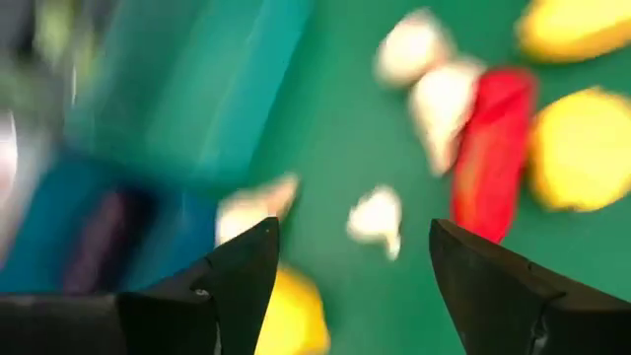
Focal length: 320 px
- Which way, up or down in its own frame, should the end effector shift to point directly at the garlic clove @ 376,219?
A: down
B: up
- A
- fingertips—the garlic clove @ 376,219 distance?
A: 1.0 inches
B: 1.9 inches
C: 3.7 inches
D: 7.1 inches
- C
